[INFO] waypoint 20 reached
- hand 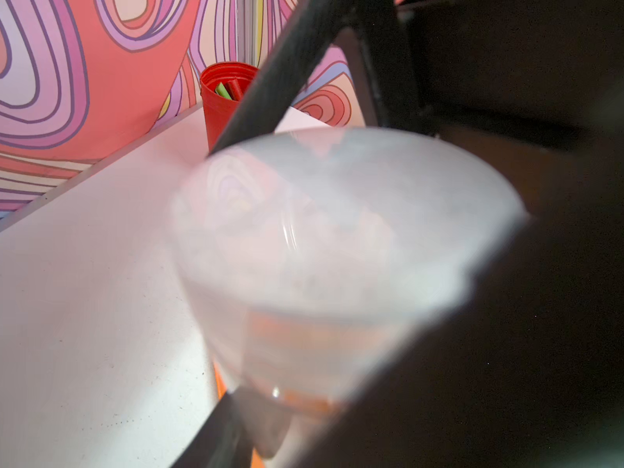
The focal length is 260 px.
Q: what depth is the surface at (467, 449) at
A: Roughly 60 mm.
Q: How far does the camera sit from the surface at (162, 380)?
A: Roughly 287 mm.
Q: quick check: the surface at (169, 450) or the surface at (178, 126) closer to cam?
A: The surface at (169, 450).
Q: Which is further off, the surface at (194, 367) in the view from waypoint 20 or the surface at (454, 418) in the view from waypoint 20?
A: The surface at (194, 367) in the view from waypoint 20.
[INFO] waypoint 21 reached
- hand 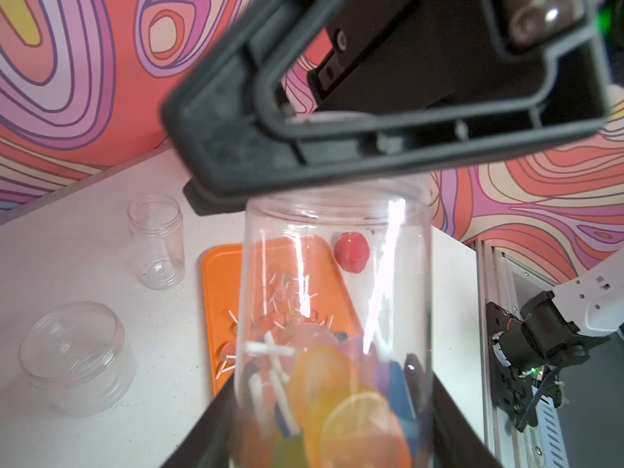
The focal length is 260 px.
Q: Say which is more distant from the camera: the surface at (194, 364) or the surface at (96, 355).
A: The surface at (194, 364).
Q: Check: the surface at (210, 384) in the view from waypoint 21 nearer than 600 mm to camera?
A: Yes.
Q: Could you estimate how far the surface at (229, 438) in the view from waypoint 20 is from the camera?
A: Roughly 67 mm.
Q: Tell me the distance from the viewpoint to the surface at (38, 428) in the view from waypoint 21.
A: Roughly 250 mm.
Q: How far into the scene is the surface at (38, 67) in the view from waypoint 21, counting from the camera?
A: Roughly 345 mm.
